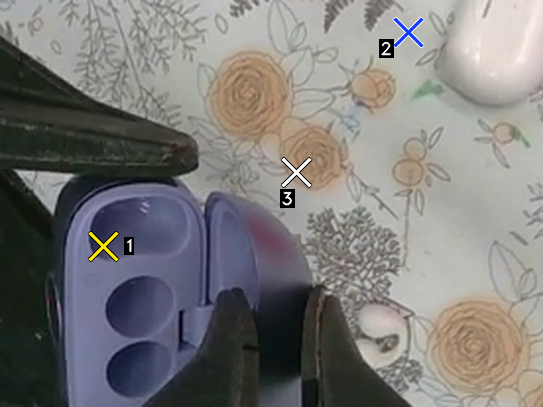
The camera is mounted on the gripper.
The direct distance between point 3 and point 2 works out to 0.077 metres.
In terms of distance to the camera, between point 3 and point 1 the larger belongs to point 3.
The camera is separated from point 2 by 0.323 metres.
